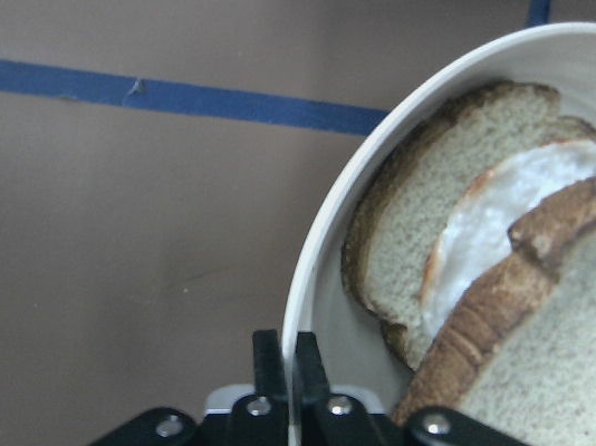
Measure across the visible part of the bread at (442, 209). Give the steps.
Actual size: about 10.1 cm
Edge pixels: (366, 307), (539, 86)
Size in pixels = sqrt((539 - 366)^2 + (307 - 86)^2) = 281 px
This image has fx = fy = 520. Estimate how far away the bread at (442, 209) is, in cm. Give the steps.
Depth = focal length * actual size / size in pixels = 520 * 10.1 / 281 = 18.7 cm
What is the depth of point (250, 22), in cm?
17.3
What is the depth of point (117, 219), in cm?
17.9
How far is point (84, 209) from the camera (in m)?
0.18
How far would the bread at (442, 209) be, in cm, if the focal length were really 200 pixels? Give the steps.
Depth = focal length * actual size / size in pixels = 200 * 10.1 / 281 = 7.2 cm
